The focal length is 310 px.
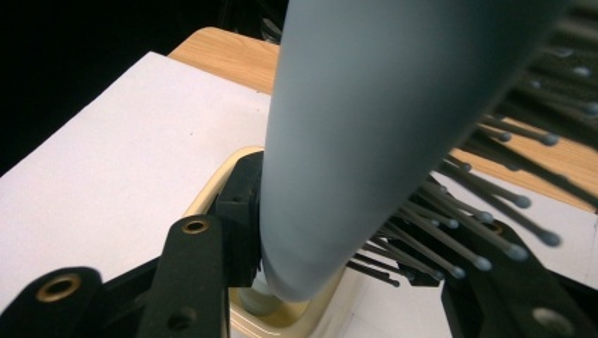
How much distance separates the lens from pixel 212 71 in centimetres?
41.6

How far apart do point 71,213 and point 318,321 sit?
29.2cm

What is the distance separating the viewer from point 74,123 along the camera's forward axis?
372 millimetres

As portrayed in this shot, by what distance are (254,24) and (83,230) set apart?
1.32m

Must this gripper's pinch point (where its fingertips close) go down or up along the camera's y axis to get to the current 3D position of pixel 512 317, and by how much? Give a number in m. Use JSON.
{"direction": "down", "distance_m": 0.018}

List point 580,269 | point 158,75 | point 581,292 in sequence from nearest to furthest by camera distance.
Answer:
point 581,292 < point 580,269 < point 158,75

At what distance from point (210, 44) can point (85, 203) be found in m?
0.28

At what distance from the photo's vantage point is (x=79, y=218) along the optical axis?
0.29m

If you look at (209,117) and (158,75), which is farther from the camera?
(158,75)

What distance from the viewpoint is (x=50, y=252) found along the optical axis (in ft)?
0.91

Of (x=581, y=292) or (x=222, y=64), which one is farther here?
(x=222, y=64)

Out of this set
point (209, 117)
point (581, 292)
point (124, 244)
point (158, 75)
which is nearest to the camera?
point (581, 292)

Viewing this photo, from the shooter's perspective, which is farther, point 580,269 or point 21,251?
point 21,251

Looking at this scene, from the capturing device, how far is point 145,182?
0.30 m

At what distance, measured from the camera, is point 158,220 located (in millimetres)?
278

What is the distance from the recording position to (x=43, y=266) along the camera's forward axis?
0.889ft

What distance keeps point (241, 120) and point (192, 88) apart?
3.63 inches

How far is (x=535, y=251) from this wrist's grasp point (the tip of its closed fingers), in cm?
19.6

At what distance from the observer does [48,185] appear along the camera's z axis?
12.73 inches

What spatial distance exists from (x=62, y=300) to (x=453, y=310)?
0.247 feet

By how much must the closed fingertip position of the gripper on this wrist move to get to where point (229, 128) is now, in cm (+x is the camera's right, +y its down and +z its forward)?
(-8.3, -4.9, 21.4)

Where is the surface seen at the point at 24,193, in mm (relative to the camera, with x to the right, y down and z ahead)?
(-290, 26, 322)

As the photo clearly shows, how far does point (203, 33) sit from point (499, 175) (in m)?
0.44

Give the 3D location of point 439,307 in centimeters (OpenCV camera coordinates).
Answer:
(9.5, 9.4, 20.6)

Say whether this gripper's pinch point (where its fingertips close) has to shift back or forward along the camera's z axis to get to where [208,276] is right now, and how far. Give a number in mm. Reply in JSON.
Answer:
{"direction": "back", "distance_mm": 55}

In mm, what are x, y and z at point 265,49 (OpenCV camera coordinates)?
(-45, -166, 426)

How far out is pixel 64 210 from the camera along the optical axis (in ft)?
0.99
